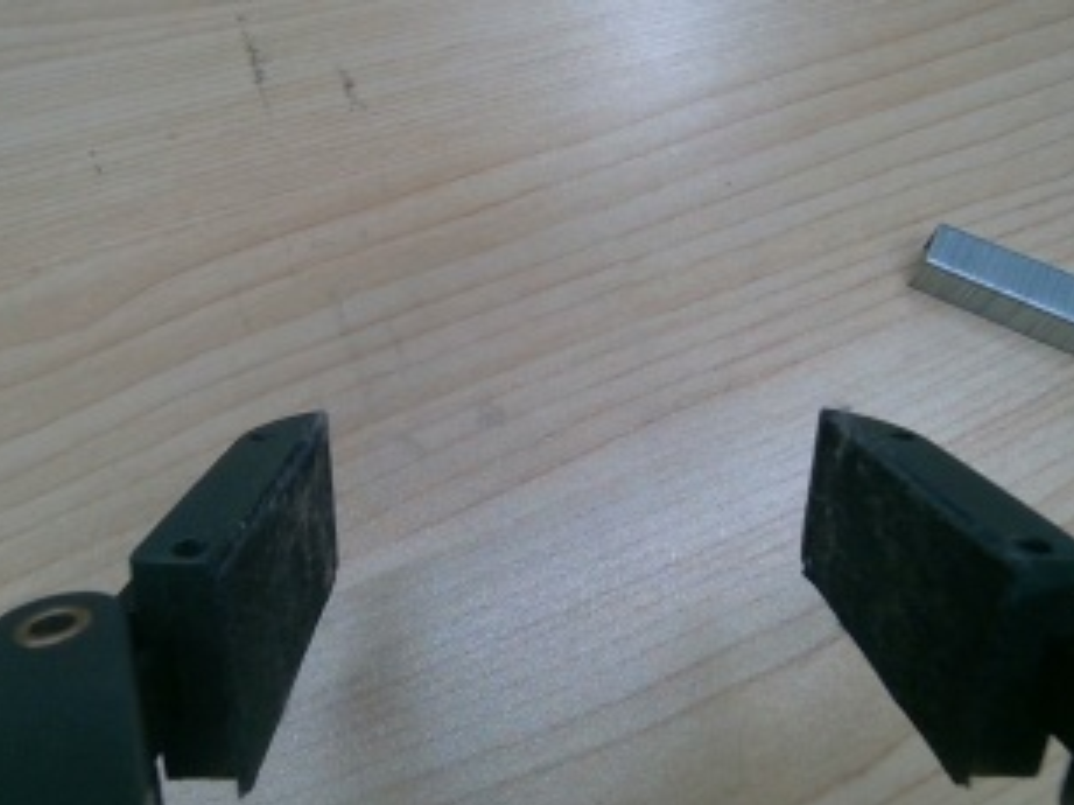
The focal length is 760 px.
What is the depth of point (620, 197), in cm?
17.4
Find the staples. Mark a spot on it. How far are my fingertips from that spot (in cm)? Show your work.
Where the fingertips would meet: at (558, 470), depth: about 11.4 cm
Staples: at (1016, 288), depth: about 15.1 cm
Ahead = object depth - fingertip depth = 15.1 - 11.4 = 3.7 cm
Right of the fingertips: about 9.5 cm
Down from the fingertips: about -3.4 cm
Straight-line distance = sqrt(ahead^2 + right^2 + down^2) = sqrt(3.7^2 + 9.5^2 + (-3.4)^2) = 10.7 cm
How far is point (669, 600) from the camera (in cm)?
13.0
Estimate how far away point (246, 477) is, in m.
0.081
